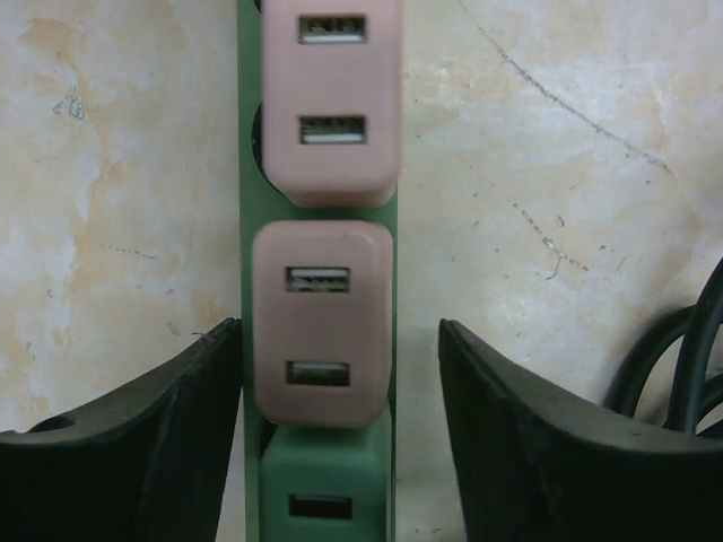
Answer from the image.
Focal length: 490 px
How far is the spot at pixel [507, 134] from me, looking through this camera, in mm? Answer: 161 millimeters
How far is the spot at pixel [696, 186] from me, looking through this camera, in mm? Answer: 158 millimeters
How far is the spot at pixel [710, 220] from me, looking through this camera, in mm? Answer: 159 millimeters
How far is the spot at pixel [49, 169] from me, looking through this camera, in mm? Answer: 171 millimeters
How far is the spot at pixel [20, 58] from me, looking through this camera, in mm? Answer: 169 millimeters
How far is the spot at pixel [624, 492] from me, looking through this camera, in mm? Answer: 58 millimeters
